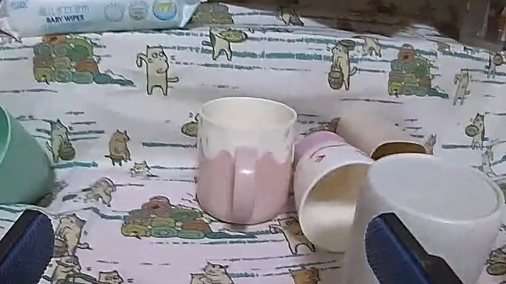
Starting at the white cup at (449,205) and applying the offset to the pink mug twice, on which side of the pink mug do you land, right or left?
Left

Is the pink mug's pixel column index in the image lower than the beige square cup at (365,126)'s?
Yes

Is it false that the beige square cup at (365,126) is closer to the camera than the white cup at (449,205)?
Yes

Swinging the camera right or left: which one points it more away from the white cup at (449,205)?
Left

